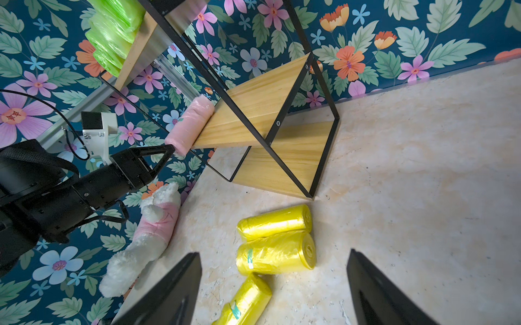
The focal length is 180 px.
Question: From the viewpoint of the camera, is the pink trash-bag roll at (183, 134) to the right or left of the yellow roll at (283, 253)?
Answer: Left

Question: Regarding the picture, is the yellow roll at (283, 253) down or up from the pink trash-bag roll at (183, 134)?
Answer: Down

